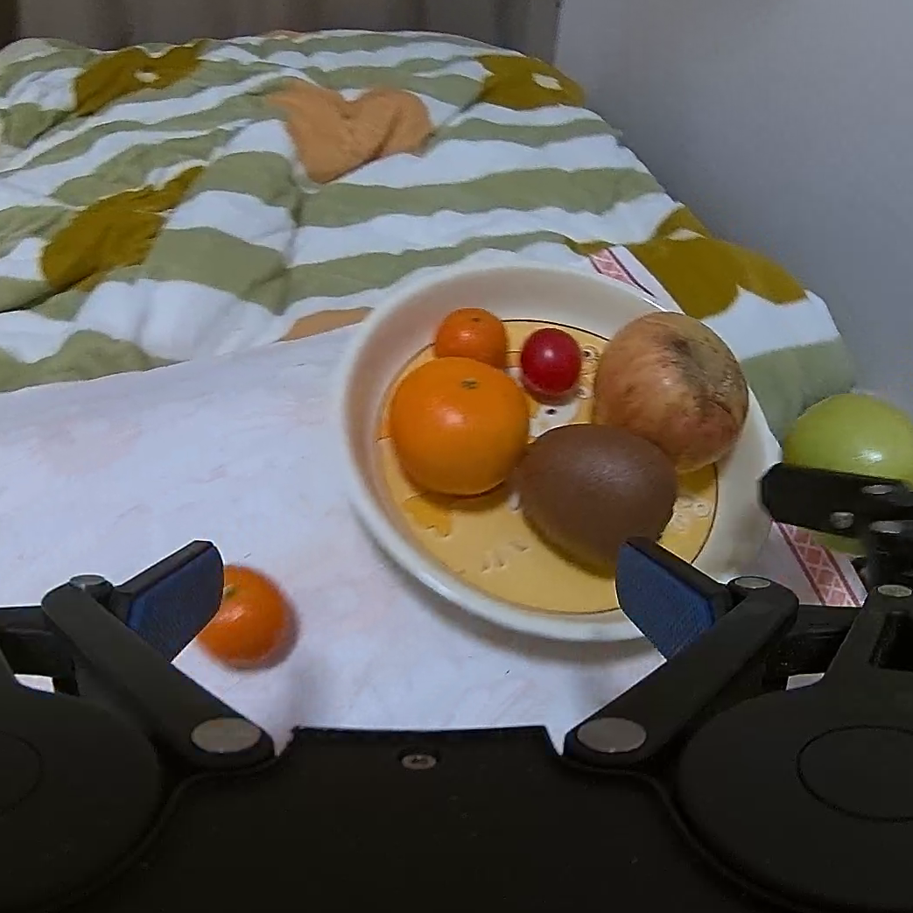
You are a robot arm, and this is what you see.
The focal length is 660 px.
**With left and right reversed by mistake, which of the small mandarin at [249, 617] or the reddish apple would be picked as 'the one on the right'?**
the small mandarin

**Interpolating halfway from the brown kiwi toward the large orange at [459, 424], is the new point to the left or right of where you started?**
left

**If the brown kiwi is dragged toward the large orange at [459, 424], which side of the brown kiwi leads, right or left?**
left

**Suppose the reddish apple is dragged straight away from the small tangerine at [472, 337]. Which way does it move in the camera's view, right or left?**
right

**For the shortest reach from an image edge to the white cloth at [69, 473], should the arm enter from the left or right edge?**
left

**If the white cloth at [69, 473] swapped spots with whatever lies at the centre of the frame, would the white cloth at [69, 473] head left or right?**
right

